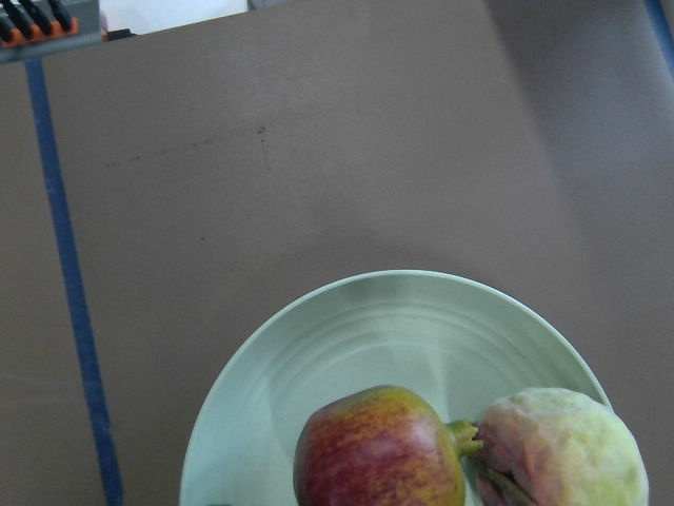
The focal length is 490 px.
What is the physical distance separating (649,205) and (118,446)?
350 mm

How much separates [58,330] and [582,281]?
1.019 ft

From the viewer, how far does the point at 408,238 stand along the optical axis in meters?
0.30

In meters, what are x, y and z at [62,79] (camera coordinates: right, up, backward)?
(-0.171, 0.106, -0.301)

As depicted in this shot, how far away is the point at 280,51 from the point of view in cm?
31.2

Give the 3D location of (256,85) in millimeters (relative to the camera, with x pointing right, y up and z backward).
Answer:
(-52, 104, -307)

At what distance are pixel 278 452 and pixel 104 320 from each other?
0.12 meters

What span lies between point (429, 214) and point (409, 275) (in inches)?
2.08

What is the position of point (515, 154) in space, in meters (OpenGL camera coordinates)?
(0.113, 0.062, -0.310)

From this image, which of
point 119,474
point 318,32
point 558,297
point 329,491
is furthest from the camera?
point 318,32

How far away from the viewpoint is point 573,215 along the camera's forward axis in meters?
0.30

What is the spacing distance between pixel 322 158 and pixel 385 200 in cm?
4.7

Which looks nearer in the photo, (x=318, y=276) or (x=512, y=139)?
(x=318, y=276)

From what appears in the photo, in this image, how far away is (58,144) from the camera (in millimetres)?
294

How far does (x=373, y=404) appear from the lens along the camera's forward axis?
21.9 cm

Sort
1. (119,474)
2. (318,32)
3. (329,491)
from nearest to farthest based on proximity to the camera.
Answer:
(329,491) < (119,474) < (318,32)

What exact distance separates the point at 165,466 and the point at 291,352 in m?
0.09

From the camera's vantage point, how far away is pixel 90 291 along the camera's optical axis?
0.921 ft

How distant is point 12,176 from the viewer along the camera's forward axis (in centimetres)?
28.9

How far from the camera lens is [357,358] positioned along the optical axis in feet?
0.91

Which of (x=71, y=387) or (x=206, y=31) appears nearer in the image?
(x=71, y=387)

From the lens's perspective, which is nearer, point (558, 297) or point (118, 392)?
point (118, 392)

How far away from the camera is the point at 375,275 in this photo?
10.31 inches
